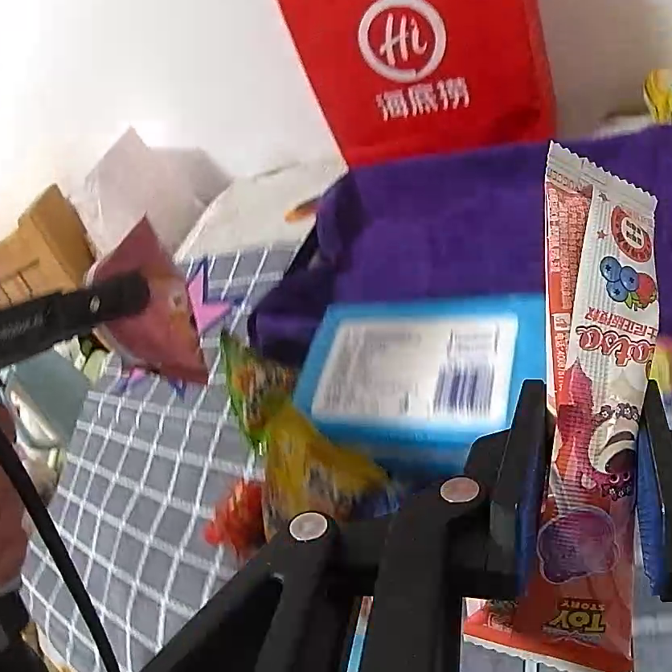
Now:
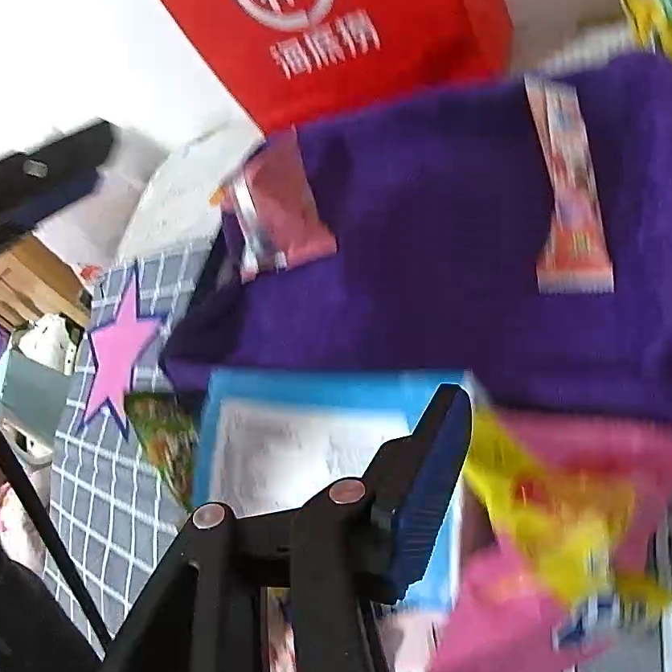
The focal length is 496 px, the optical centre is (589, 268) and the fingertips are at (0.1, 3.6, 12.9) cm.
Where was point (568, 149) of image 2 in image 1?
[609, 191]
